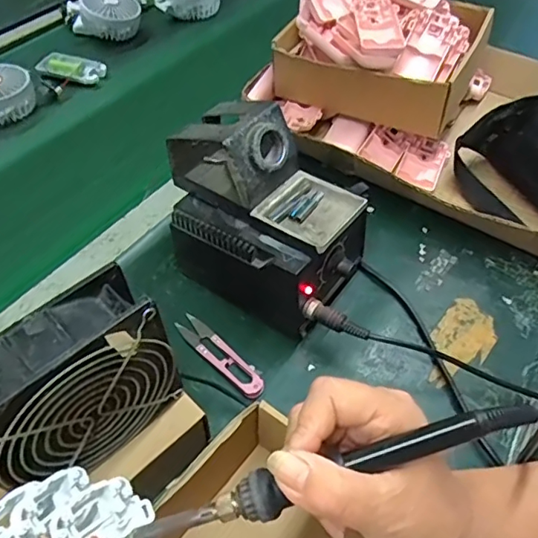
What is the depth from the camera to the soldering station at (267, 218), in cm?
46.0
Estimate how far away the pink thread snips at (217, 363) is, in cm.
45.8
